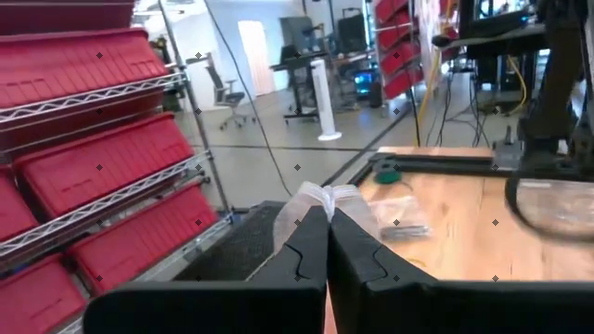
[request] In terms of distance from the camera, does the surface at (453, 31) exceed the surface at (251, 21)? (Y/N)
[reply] N.
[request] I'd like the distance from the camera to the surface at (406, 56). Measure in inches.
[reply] Approx. 135.9 in.
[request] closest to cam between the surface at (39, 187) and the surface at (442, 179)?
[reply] The surface at (442, 179).
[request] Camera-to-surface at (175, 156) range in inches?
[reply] Approx. 47.7 in.
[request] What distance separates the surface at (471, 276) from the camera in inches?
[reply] Approx. 16.7 in.
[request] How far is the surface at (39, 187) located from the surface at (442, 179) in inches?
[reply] Approx. 45.2 in.
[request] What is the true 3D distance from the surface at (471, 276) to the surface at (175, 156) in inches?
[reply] Approx. 43.5 in.
